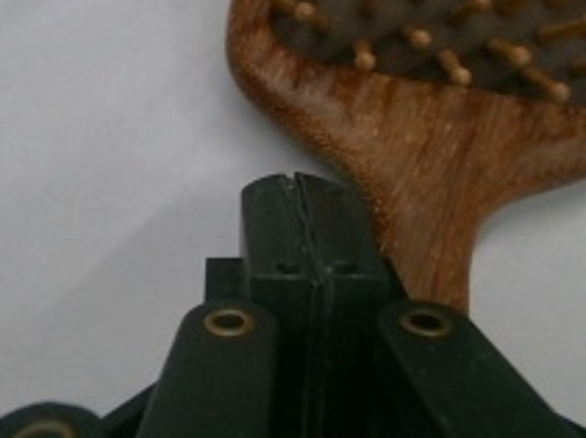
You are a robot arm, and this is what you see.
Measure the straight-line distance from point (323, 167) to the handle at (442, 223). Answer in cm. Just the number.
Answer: 2.3
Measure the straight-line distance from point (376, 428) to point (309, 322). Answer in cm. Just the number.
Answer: 1.5
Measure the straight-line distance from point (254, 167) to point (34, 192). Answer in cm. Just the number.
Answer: 4.4
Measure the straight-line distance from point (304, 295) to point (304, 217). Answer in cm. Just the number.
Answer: 1.5
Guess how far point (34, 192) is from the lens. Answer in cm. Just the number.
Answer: 11.5
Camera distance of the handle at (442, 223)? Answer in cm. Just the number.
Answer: 9.3
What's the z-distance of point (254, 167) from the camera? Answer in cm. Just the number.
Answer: 12.1
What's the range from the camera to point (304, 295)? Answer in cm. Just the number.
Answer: 7.7
